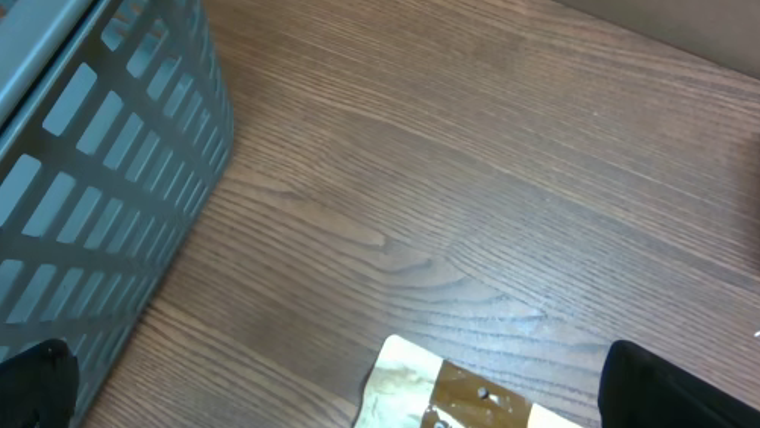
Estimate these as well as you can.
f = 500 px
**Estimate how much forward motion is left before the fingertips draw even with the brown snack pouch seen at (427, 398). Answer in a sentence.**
The remaining forward travel before the fingers are even with the brown snack pouch seen at (427, 398) is 177 mm.

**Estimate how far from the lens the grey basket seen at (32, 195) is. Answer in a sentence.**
Looking through the camera, the grey basket is about 183 mm away.

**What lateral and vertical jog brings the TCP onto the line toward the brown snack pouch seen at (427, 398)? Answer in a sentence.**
Lining the jaws up with the brown snack pouch seen at (427, 398) requires a translation of 67 mm to the right and 208 mm down.

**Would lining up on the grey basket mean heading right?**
No

